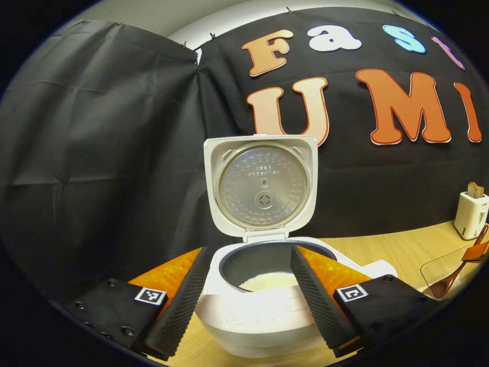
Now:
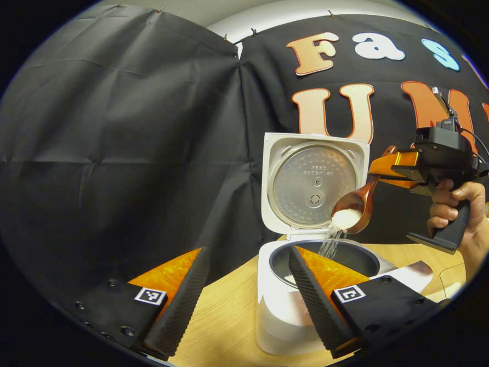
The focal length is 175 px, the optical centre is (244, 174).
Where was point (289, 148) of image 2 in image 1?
[230, 151]
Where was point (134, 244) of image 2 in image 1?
[110, 257]
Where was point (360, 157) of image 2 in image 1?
[307, 153]
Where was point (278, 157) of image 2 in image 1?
[220, 161]
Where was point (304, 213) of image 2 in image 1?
[256, 214]
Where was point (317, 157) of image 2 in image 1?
[260, 157]
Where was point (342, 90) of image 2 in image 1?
[295, 86]
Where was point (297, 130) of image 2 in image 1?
[252, 132]
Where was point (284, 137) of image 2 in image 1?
[224, 141]
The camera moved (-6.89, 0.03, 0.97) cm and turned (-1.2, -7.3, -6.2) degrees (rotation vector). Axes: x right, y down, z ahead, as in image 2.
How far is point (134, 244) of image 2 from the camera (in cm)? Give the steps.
Match in image 1: (110, 257)
Lens distortion: too large to triangulate
Depth by eye ≈ 46.9 cm
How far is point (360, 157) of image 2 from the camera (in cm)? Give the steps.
Match in image 1: (307, 153)
Lens distortion: too large to triangulate
Depth by eye ≈ 32.5 cm
